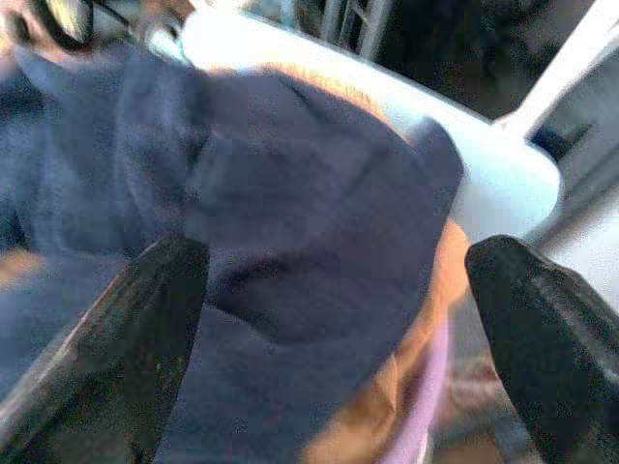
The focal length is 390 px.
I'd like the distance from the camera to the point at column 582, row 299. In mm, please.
68
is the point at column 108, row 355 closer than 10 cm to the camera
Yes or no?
yes
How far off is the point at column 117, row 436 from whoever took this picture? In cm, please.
6.2
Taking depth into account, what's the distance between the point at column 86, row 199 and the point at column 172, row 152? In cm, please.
3.8
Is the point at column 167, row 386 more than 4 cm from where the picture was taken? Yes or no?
yes
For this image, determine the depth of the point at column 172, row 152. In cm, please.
14.8
